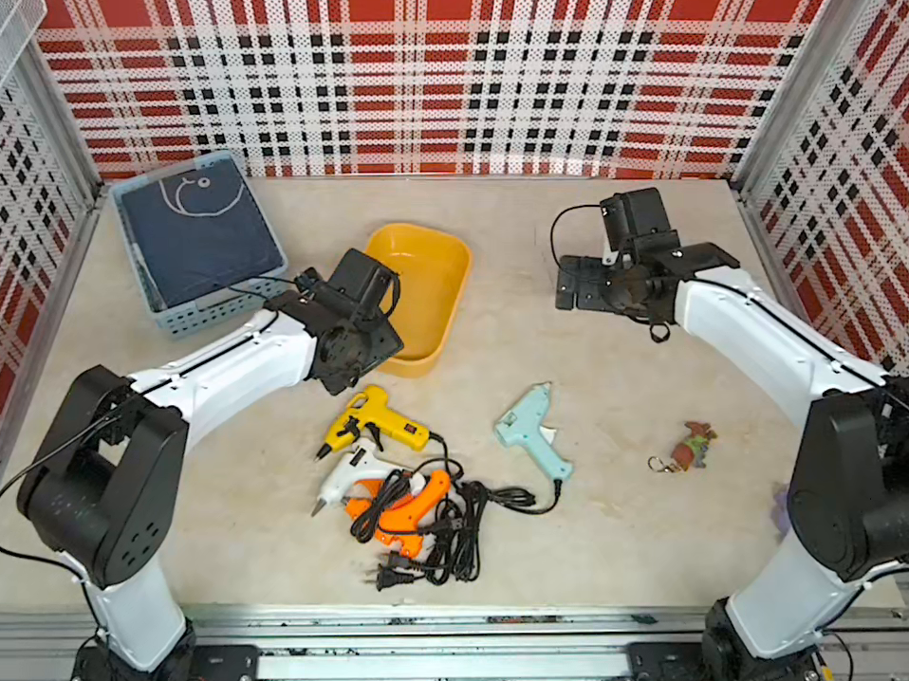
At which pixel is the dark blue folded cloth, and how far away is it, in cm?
(195, 232), 108.2 cm
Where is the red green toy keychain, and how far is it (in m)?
(691, 452), 0.904 m
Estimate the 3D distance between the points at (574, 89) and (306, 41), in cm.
44.4
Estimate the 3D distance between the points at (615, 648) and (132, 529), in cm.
59.0
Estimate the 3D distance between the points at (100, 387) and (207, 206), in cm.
63.3
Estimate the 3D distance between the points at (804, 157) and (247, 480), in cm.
98.8
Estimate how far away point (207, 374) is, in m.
0.542
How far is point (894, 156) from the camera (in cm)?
92.4
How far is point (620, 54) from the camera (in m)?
1.095
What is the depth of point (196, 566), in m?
0.825
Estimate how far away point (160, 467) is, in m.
0.467
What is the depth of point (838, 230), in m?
1.041
